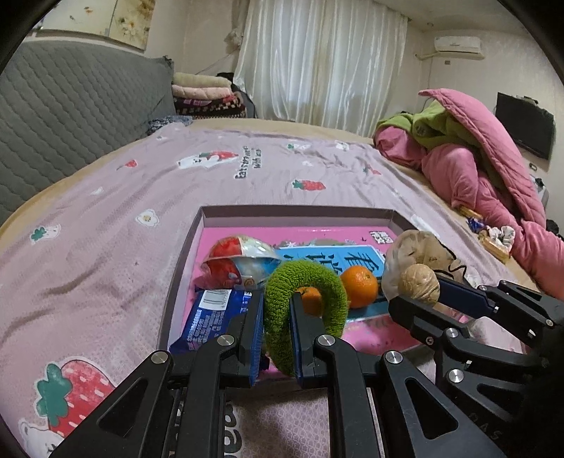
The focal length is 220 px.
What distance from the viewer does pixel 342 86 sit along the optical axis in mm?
2161

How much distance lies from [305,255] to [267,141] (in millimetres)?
587

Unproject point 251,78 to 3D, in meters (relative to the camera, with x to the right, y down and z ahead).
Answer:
(-0.311, -1.898, 2.005)

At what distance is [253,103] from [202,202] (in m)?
2.43

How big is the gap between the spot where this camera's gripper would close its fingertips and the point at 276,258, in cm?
6.1

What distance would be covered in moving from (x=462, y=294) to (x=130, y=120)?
127.2cm

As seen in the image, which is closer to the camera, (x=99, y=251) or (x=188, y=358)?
(x=188, y=358)

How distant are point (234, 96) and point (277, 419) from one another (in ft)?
6.75

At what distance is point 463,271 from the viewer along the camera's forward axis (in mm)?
144

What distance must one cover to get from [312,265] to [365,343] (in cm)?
9.1

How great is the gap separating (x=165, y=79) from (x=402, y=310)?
71.32 inches

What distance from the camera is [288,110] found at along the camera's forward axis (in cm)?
231.8

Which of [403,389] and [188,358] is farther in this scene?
[188,358]

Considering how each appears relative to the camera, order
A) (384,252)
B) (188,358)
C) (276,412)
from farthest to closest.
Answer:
(384,252)
(276,412)
(188,358)

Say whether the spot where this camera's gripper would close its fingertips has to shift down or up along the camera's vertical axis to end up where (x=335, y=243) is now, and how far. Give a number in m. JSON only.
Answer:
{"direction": "up", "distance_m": 0.032}

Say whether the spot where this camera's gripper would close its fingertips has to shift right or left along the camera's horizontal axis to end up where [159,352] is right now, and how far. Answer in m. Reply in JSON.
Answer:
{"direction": "left", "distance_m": 0.046}

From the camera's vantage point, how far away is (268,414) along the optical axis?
0.11 m

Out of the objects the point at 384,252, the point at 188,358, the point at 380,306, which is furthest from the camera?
the point at 384,252

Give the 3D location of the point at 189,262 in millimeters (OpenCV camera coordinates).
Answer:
(-90, 22, 207)

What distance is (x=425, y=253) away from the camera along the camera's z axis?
153mm

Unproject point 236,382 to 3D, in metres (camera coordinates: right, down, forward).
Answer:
(-0.015, 0.050, 0.065)

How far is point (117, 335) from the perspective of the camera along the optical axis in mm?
138

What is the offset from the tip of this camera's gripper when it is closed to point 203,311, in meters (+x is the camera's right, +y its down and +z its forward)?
(-0.054, 0.016, 0.016)

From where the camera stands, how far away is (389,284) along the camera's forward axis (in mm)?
166

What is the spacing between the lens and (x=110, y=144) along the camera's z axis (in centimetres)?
65.2

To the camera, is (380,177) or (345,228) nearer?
(345,228)

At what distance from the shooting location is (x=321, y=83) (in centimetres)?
211.8
